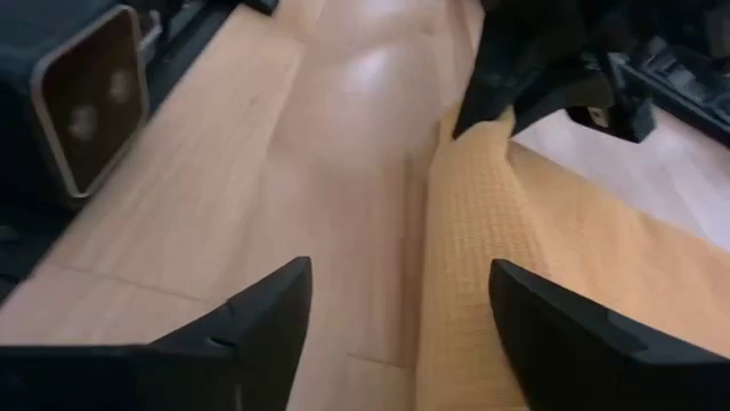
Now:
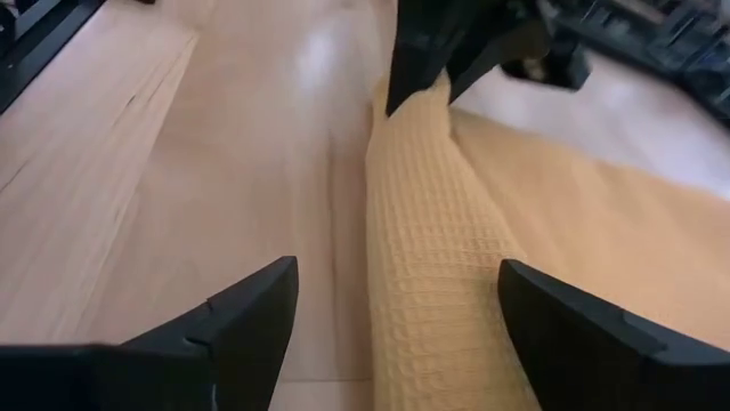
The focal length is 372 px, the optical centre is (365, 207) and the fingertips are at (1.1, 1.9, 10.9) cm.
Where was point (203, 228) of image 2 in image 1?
[310, 220]
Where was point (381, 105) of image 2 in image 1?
[448, 129]
